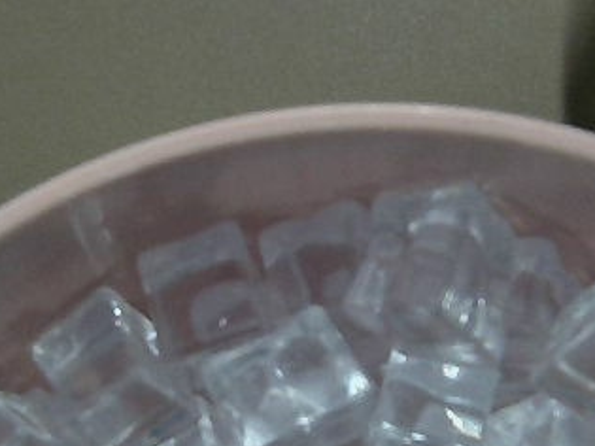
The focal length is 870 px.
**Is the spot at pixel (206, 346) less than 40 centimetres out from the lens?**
Yes

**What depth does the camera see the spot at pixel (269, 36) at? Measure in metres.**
0.218 metres

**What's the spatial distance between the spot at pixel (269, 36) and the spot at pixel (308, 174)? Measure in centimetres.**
9.3 centimetres

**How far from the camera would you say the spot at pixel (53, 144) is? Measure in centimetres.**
21.8 centimetres

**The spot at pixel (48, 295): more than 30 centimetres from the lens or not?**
No

